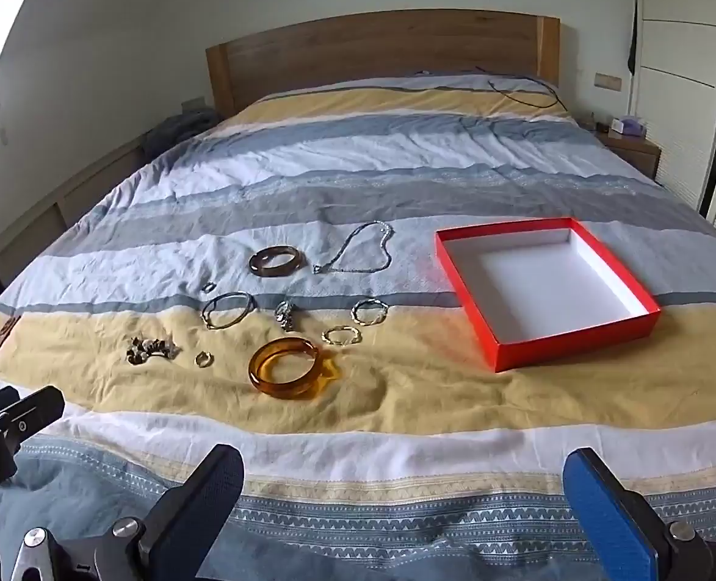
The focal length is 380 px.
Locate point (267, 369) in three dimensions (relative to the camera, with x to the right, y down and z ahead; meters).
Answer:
(-0.076, 0.064, 0.303)

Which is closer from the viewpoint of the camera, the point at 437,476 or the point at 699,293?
the point at 437,476

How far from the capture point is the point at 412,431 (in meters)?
0.24

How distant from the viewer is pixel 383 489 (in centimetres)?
21.3

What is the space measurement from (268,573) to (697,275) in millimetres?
493

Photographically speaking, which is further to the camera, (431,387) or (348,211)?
(348,211)

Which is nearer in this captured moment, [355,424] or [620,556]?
[620,556]

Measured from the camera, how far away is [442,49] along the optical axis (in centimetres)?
118.3

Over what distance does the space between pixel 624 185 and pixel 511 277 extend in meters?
0.29

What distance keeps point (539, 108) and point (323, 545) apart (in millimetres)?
918

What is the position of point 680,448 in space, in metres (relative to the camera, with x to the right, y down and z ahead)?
(0.232, 0.108, 0.179)

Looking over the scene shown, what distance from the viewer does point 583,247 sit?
351 millimetres

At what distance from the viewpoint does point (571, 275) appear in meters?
0.33

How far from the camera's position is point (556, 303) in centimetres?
30.7

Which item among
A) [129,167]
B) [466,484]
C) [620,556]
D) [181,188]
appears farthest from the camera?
[129,167]

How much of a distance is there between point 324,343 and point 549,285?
0.22 metres

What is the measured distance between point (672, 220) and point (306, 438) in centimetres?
51.0

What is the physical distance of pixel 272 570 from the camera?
0.18m

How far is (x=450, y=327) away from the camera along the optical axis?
1.020 ft

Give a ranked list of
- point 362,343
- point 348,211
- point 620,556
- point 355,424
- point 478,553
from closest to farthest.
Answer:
point 620,556, point 478,553, point 355,424, point 362,343, point 348,211

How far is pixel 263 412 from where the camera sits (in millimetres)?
275

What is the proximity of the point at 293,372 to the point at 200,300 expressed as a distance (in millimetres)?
163

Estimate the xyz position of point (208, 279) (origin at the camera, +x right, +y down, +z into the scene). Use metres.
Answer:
(-0.175, -0.017, 0.417)
